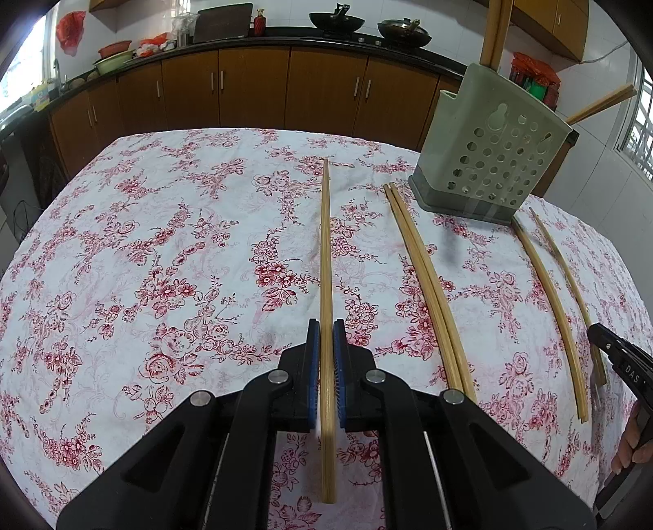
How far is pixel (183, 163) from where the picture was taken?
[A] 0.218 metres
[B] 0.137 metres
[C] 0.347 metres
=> [A]
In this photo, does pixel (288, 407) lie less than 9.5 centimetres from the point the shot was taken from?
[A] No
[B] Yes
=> [B]
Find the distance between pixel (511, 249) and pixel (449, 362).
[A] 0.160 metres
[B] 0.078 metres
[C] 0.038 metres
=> [A]
